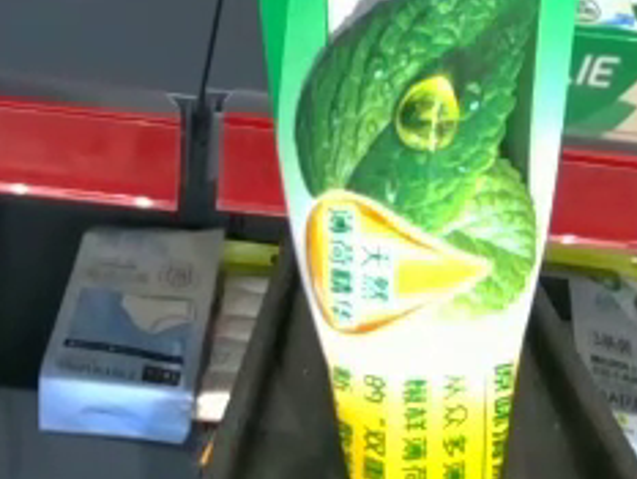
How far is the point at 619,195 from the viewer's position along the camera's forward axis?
1.208ft

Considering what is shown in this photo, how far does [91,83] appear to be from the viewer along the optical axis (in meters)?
0.35

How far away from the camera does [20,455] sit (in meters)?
0.69

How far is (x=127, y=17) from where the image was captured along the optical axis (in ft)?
1.26

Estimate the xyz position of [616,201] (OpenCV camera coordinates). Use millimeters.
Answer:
(119, -15, 369)

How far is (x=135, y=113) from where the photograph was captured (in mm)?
354

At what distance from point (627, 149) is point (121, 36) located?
210mm

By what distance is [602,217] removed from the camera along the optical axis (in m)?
0.37

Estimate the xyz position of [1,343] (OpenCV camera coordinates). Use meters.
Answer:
(-0.271, 0.089, 0.756)

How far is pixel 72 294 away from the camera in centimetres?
74.1

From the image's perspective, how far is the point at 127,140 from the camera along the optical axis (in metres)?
0.36

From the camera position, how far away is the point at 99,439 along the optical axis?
0.71 meters

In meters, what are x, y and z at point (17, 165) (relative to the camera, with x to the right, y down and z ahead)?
(-0.121, -0.029, 0.359)

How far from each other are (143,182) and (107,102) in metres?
0.03
